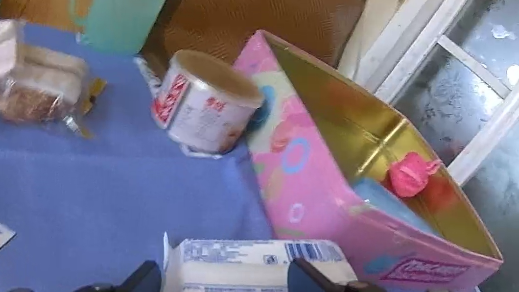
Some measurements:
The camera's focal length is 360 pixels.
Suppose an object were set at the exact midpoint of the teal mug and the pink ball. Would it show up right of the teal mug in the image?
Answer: yes
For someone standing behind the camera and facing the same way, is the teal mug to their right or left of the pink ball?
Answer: left
